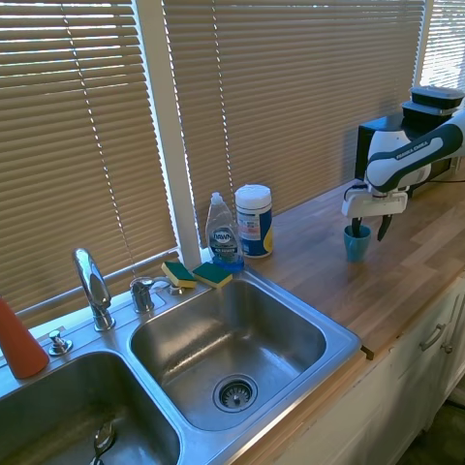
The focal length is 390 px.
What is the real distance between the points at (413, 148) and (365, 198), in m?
0.26
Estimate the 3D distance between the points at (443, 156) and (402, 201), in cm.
33.0
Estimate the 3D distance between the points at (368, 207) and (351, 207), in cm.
5.7
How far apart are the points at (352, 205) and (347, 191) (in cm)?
4.4
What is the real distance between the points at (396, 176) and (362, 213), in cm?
23.1
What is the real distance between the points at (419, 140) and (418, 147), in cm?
1.4
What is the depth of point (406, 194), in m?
1.12
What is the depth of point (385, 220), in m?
1.17
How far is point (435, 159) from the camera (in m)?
0.83
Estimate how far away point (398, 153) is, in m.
0.88
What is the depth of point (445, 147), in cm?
80.5
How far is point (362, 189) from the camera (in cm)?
109.6
